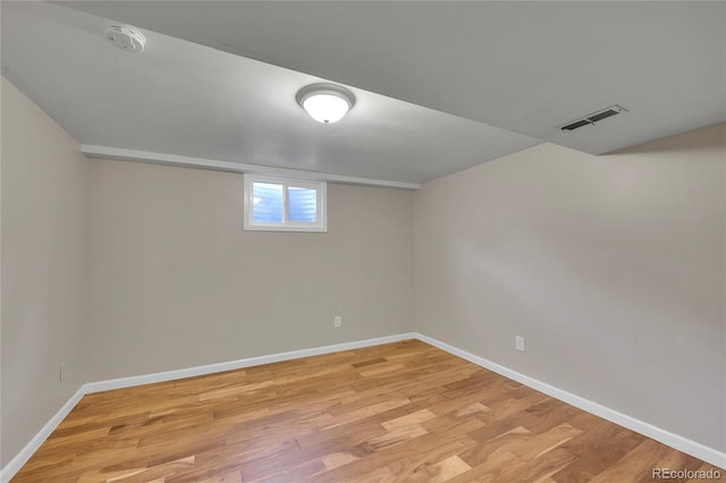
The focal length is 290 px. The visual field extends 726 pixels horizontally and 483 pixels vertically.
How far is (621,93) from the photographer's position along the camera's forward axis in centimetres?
139

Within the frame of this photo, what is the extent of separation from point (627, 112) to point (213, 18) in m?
2.06

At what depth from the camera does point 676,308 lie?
1881mm

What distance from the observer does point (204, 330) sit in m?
3.04

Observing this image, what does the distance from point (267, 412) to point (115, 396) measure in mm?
1460

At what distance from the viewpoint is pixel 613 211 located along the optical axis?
2.19m

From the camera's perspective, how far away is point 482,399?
2.46 m

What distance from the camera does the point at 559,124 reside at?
172 centimetres

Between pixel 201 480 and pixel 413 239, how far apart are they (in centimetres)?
346

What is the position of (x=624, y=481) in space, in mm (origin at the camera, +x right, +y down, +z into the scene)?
(1456, 1336, 1590)

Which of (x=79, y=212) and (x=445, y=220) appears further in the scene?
(x=445, y=220)

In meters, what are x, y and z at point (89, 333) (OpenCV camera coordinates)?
(-2.51, 0.85, 2.62)

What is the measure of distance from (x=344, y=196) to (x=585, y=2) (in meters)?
3.11

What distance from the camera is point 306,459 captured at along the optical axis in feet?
5.81

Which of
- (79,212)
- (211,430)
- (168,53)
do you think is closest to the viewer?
(168,53)

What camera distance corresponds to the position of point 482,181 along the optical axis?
325 centimetres

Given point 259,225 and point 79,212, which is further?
point 259,225

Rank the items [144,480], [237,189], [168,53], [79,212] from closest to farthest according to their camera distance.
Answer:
1. [168,53]
2. [144,480]
3. [79,212]
4. [237,189]

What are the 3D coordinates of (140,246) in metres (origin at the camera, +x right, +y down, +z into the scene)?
(-2.21, 0.05, 2.82)

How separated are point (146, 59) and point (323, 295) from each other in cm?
281

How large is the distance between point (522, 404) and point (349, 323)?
208cm

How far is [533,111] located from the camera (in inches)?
62.0

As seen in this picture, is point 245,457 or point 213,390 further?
point 213,390
